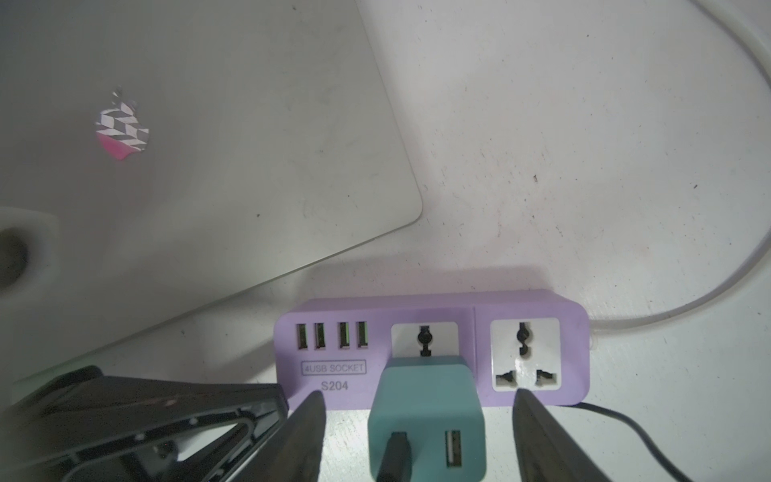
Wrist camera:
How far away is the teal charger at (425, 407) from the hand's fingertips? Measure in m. 0.010 m
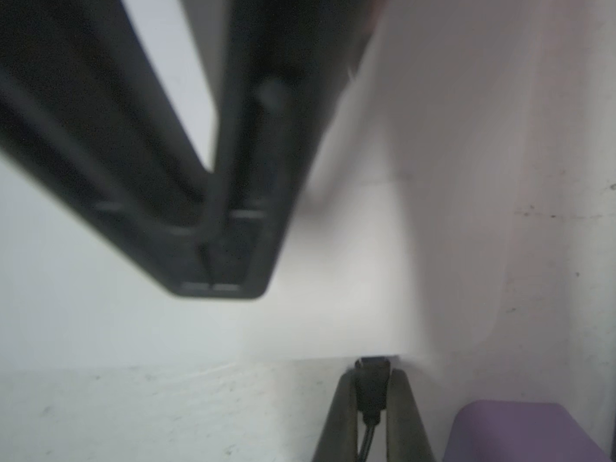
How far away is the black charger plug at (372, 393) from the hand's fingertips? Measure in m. 0.012 m
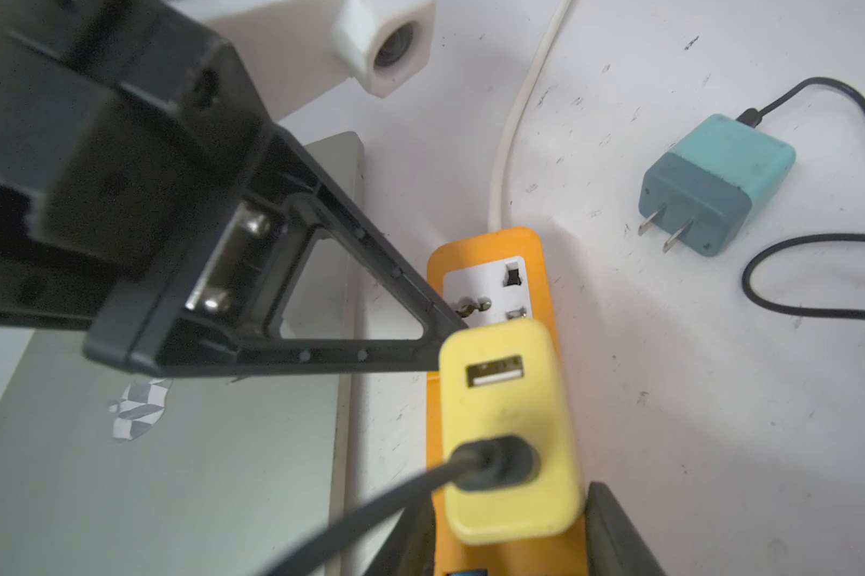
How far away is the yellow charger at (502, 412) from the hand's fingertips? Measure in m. 0.028 m
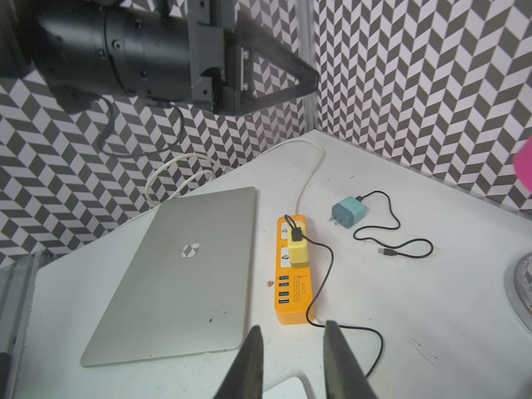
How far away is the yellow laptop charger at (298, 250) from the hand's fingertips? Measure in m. 0.227 m
